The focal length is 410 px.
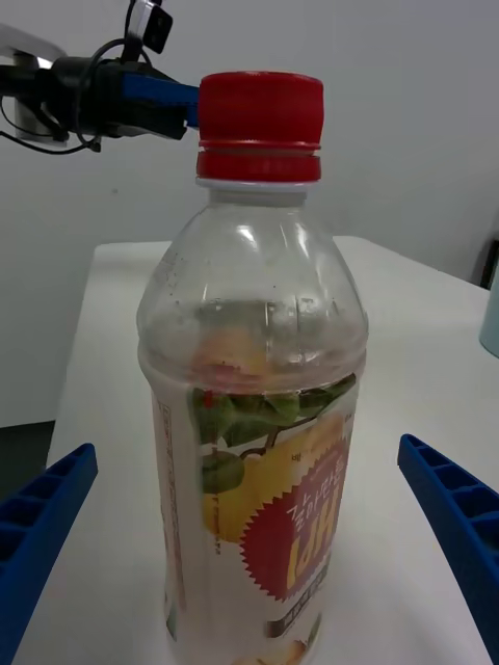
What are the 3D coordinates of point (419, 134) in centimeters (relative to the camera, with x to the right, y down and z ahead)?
(62.2, -72.0, 144.4)

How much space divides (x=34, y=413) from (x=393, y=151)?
1638mm

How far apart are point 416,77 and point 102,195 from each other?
1.101 meters

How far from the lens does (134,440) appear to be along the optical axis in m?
0.289

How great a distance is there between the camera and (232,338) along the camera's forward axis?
0.095 metres

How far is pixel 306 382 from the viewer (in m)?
0.099

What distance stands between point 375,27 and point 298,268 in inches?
60.00

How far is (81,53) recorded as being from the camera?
103.7cm

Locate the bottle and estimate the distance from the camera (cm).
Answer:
[255,395], 9.7 cm

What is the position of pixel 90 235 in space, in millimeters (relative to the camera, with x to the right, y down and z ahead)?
(-488, -318, 1287)

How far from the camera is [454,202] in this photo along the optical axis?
161.8 centimetres

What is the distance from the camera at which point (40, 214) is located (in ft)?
3.992

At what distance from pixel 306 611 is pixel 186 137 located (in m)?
1.302

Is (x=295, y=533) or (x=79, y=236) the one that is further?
(x=79, y=236)

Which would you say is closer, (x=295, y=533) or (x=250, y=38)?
(x=295, y=533)

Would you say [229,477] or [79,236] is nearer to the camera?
[229,477]

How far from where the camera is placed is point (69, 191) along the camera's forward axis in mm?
1209

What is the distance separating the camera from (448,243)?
170.4cm
